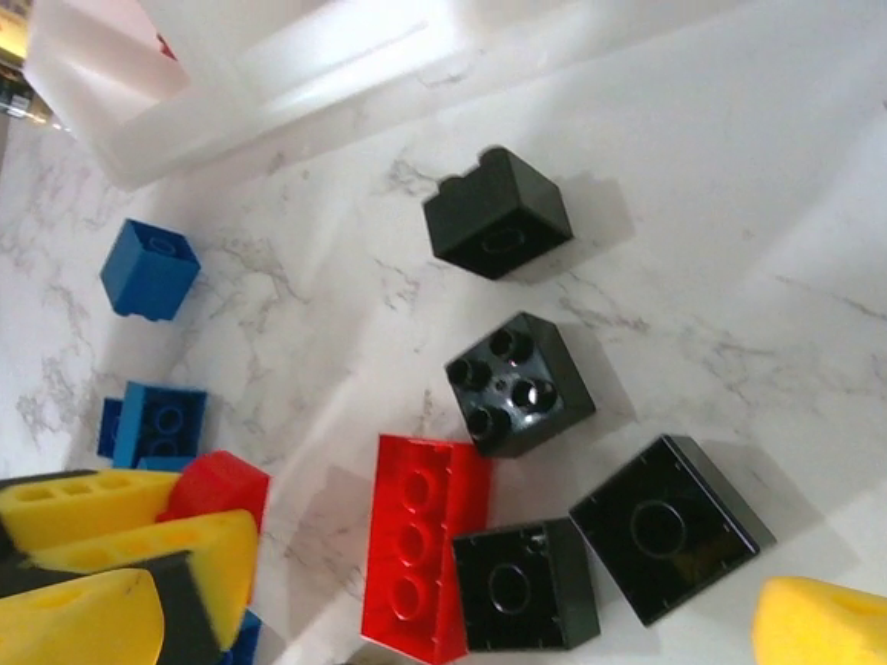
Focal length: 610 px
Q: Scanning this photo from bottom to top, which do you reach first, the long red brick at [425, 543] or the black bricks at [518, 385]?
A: the long red brick
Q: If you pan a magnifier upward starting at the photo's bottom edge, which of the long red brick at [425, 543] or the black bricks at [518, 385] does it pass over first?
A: the long red brick
